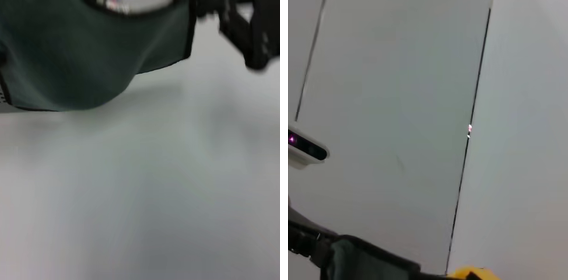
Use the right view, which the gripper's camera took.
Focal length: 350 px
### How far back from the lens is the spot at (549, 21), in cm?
around 73.5 centimeters

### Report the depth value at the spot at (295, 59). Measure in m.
around 0.711 meters

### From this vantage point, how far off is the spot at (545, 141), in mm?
around 667 millimeters

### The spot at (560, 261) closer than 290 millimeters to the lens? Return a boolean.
false

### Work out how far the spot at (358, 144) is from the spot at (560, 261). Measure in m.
around 0.448 meters

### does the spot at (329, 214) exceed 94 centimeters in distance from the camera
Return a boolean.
false

